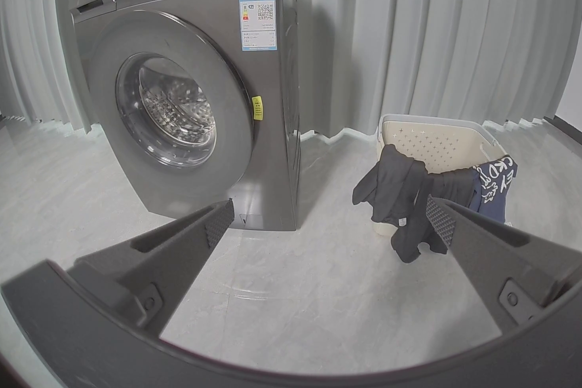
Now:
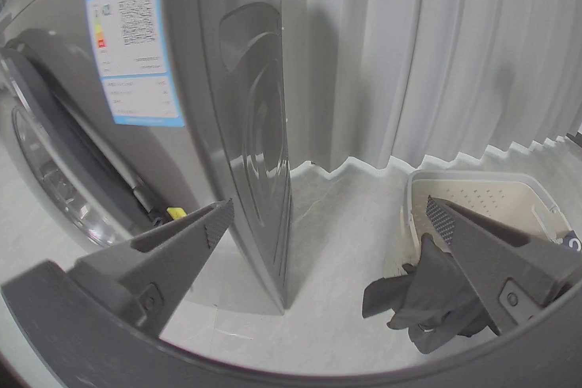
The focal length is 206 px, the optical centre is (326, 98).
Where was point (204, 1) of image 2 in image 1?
[284, 7]
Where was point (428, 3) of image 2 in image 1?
[402, 5]
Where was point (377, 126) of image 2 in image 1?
[365, 99]
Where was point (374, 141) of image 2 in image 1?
[363, 112]
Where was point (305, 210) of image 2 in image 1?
[310, 163]
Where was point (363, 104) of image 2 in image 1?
[354, 83]
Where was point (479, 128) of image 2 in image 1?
[452, 104]
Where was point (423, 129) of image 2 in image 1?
[402, 102]
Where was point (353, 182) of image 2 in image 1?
[348, 145]
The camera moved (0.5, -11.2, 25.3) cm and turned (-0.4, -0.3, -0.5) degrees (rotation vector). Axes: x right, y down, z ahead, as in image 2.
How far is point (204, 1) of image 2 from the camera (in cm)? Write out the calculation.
Match in image 1: (284, 7)
Lens distortion: too large to triangulate
Depth ≈ 11.9 cm
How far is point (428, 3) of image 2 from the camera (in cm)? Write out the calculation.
Match in image 1: (402, 5)
Lens distortion: too large to triangulate
Depth ≈ 66.0 cm
